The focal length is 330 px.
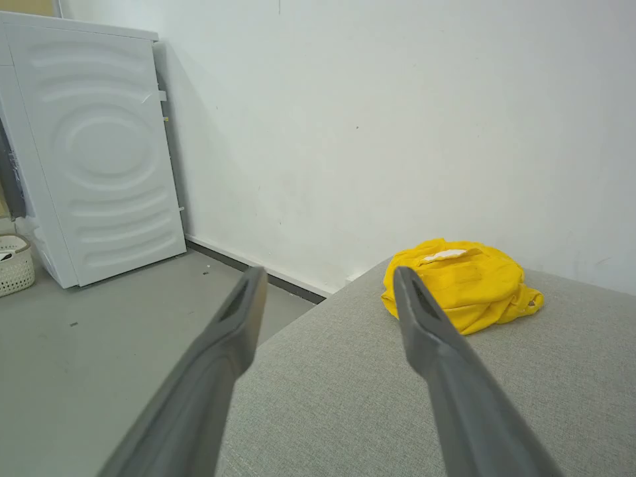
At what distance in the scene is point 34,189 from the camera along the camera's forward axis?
102.9 centimetres

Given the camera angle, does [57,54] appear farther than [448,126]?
Yes

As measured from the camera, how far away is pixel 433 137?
26.94 inches

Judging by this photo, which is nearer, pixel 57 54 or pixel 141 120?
pixel 57 54

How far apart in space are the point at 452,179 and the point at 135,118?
1115 mm

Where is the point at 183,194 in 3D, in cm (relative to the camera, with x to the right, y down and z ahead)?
(-60.0, -19.6, 149.4)

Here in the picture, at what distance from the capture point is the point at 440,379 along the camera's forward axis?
67 mm

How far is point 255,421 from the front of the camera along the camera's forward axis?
0.30 metres

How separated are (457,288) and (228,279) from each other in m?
1.10

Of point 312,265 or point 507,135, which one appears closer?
point 507,135

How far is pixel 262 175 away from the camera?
109.5 centimetres

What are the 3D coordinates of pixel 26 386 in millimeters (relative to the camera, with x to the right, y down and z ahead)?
(-731, 372, 842)

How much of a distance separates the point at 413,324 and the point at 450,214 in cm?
69.6

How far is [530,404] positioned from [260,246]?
1056 mm

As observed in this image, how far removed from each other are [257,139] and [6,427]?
3.077ft

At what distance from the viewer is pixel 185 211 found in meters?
1.53

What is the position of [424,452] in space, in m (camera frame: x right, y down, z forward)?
(0.081, 0.163, 0.244)

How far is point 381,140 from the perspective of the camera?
2.515ft

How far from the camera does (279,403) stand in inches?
12.35

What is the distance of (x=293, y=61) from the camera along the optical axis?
2.825 ft

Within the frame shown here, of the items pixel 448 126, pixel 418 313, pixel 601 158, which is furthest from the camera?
pixel 448 126

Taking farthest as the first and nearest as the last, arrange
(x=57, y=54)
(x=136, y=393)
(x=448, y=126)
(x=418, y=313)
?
(x=57, y=54) > (x=136, y=393) > (x=448, y=126) > (x=418, y=313)

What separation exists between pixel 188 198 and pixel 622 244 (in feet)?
4.81
